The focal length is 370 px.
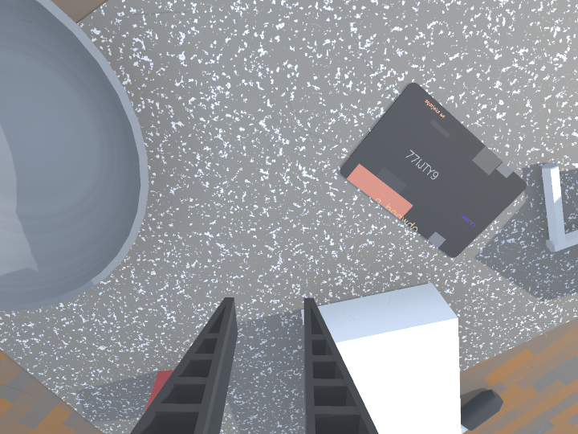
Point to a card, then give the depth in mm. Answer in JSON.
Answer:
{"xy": [432, 172], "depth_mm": 189}

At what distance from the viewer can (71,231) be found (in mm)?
178

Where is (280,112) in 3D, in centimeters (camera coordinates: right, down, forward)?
(-0.4, -4.9, 17.3)

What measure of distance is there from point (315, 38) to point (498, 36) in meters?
0.082

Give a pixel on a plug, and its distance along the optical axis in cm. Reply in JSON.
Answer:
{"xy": [479, 410], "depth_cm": 24.7}

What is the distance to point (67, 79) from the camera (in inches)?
6.19

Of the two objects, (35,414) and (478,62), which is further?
(35,414)

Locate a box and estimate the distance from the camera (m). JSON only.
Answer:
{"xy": [401, 358], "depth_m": 0.193}

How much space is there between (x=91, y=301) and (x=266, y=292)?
97mm

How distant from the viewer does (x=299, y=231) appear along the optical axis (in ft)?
0.650

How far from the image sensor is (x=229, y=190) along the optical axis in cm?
18.7

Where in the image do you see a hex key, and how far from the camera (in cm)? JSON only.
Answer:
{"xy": [555, 210], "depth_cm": 19.5}

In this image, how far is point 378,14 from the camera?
16.0 cm

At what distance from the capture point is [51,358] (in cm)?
22.1

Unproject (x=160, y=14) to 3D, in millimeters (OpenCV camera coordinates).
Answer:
(-53, -84, 155)

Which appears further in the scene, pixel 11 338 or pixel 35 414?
pixel 35 414

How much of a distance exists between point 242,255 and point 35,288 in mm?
95

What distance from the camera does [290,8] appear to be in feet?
0.515

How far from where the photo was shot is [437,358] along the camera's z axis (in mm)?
195

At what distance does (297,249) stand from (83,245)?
104 mm

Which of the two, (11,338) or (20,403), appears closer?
(11,338)
